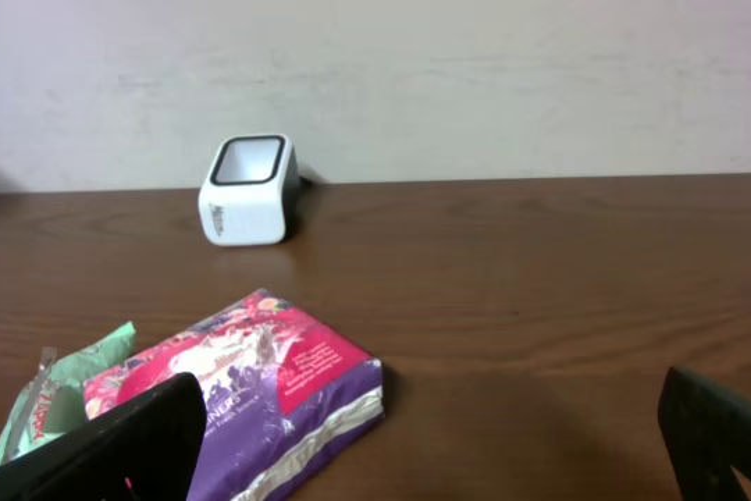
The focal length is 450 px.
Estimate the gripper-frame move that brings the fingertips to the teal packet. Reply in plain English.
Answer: That's 20.6 centimetres to the left, 11.7 centimetres down and 11.5 centimetres forward.
